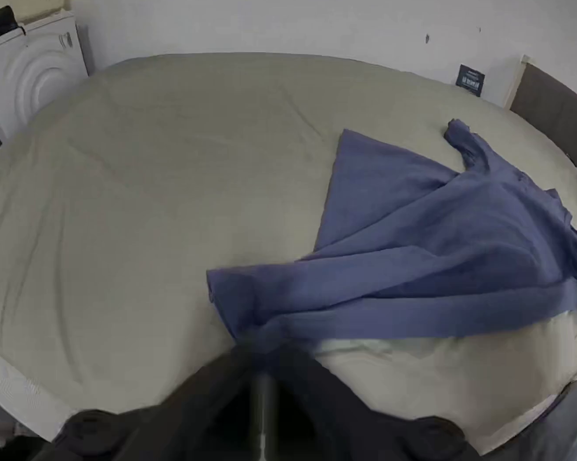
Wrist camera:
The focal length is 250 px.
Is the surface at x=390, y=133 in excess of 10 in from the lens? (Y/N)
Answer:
Y
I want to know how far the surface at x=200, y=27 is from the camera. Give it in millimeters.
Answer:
777 mm
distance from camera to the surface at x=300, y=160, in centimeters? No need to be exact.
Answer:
31 cm
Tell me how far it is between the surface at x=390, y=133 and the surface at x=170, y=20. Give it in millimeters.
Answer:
1048 mm
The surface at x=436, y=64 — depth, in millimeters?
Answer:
866 mm
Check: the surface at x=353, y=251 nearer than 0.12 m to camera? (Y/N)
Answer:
N
